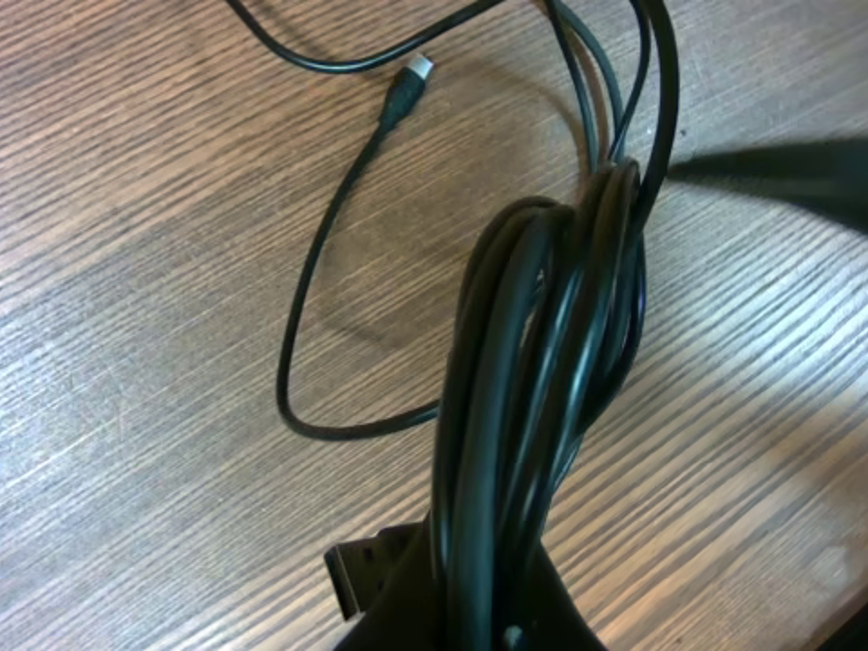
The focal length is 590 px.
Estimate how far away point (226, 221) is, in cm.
19.6
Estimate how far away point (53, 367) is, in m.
0.186
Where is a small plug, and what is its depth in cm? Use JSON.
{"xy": [405, 89], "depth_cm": 20.6}
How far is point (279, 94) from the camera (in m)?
0.196
